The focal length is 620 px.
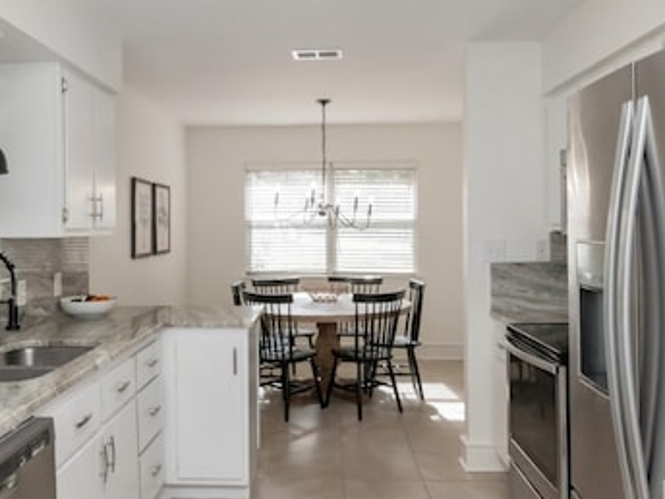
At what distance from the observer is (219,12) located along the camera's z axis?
117 inches

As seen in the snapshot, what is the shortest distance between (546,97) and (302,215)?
334 cm

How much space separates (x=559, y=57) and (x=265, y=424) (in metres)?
3.03

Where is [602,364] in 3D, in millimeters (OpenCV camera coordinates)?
(772, 329, 1862)

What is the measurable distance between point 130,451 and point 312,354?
233 cm

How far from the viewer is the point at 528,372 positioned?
8.96 ft

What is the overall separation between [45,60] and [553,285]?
290cm

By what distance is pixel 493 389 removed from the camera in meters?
3.61

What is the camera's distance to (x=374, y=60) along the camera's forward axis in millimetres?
3953

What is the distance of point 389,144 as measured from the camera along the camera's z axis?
6501 millimetres

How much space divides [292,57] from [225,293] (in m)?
3.34

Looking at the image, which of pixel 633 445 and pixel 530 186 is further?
pixel 530 186

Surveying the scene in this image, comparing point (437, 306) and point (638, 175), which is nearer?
point (638, 175)

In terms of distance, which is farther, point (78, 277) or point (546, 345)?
point (78, 277)

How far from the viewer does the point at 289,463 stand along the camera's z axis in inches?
146

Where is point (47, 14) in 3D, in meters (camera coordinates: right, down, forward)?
(-1.15, -0.94, 2.37)

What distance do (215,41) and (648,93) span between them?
255cm

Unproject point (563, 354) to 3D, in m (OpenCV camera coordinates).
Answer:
(0.86, 0.39, 2.41)

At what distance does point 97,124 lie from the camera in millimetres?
3054

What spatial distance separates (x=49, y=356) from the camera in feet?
8.10

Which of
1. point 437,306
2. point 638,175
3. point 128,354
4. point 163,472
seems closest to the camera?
point 638,175

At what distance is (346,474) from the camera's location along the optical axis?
11.6ft

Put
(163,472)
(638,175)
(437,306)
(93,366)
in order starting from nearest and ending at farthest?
(638,175) < (93,366) < (163,472) < (437,306)
